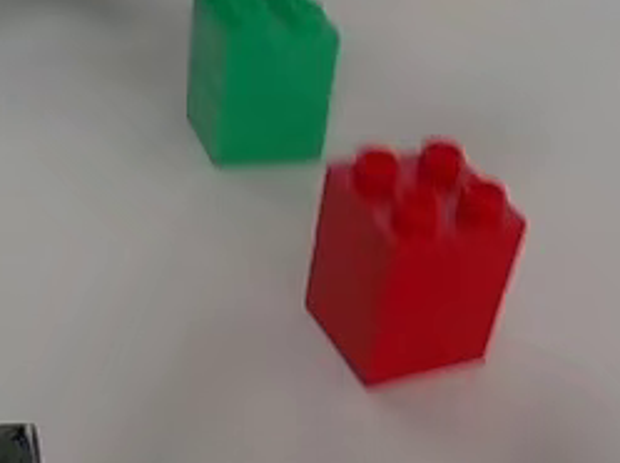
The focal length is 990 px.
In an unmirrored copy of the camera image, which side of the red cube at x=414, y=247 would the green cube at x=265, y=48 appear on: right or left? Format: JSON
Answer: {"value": "left"}
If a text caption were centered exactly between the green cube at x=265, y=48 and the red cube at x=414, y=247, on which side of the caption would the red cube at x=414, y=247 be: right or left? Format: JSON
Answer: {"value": "right"}
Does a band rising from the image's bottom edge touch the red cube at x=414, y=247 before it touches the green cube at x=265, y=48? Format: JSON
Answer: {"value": "yes"}
